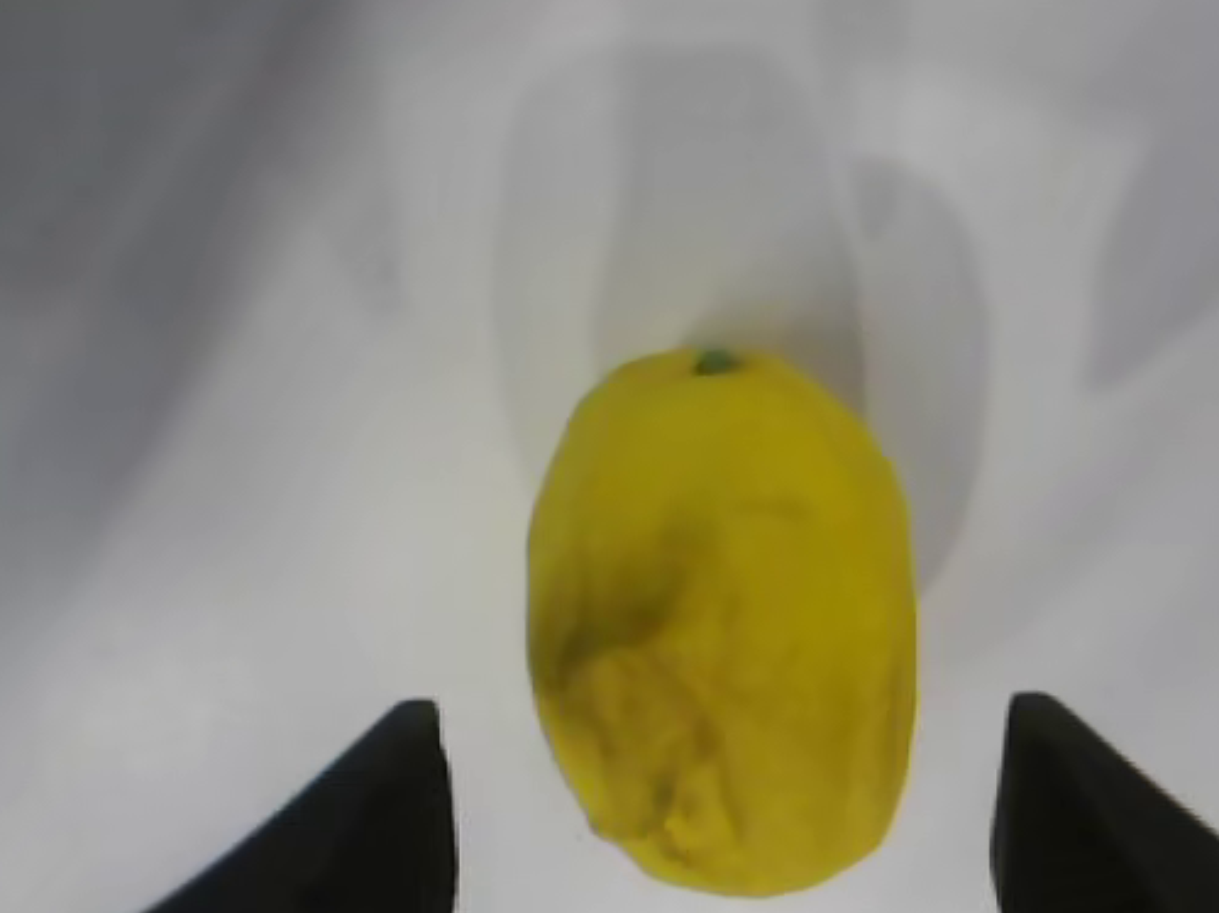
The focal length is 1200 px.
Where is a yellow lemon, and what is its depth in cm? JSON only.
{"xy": [721, 591], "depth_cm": 12.3}
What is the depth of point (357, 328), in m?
0.152
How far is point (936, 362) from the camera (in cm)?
16.3
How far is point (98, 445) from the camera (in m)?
0.155
